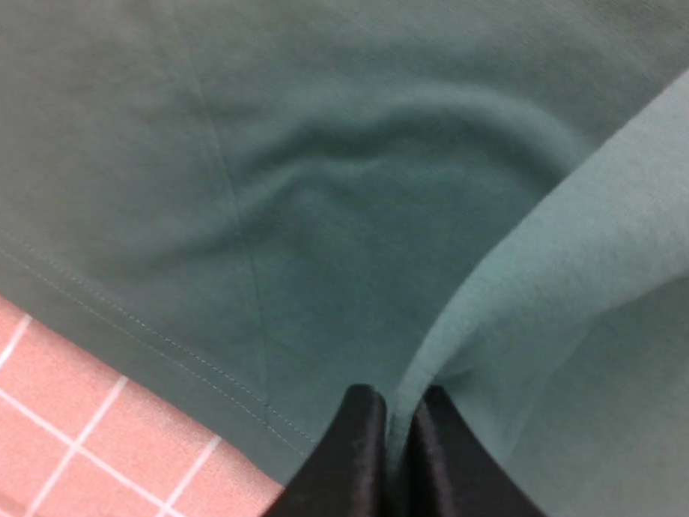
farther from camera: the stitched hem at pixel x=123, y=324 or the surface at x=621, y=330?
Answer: the stitched hem at pixel x=123, y=324
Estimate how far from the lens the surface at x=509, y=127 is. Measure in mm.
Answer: roughly 208 millimetres
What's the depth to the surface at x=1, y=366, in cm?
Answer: roughly 24.5 centimetres
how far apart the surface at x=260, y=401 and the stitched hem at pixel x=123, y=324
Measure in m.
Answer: roughly 0.053 metres
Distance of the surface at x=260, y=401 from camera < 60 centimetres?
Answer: yes
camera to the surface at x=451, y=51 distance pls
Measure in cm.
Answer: roughly 20.4 centimetres
